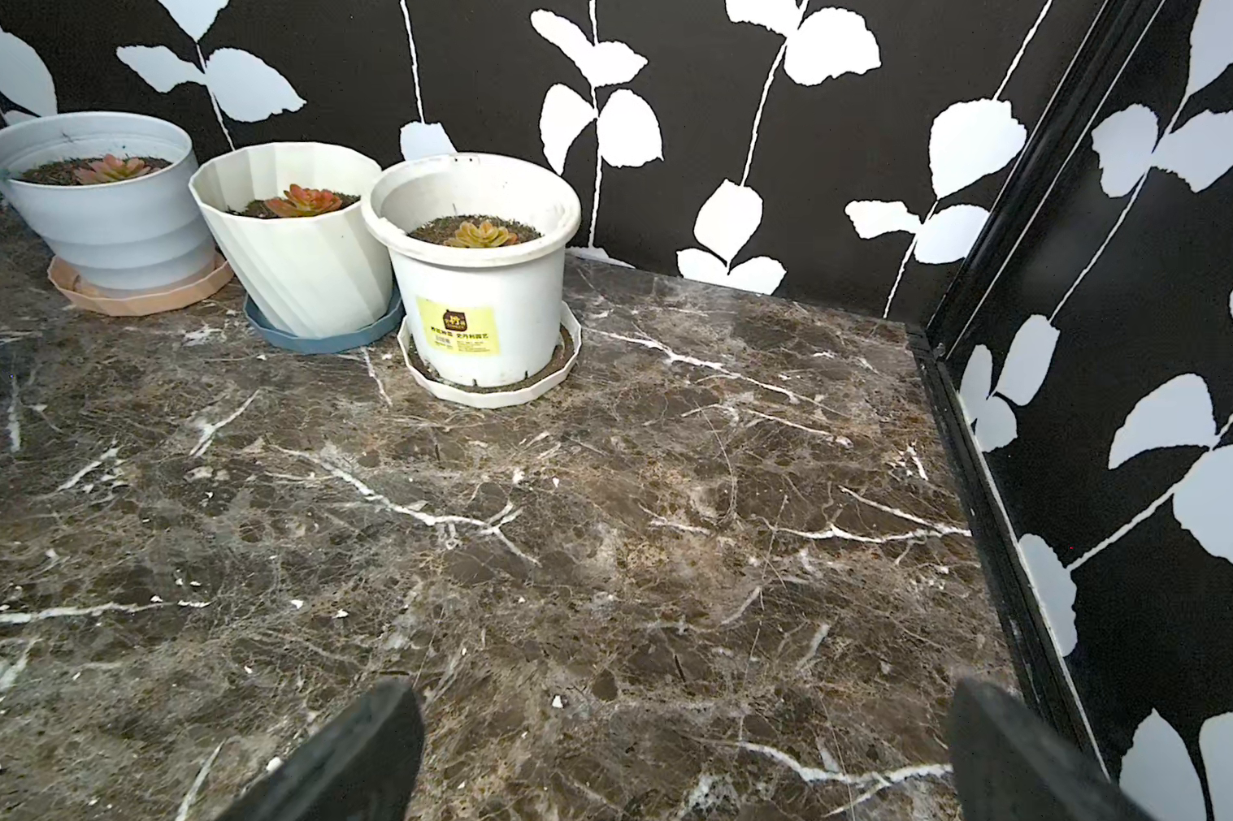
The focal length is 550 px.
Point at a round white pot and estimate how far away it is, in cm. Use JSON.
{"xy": [313, 266], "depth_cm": 44.4}
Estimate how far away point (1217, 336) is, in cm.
38.4
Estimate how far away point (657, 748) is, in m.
0.326
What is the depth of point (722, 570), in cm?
41.4
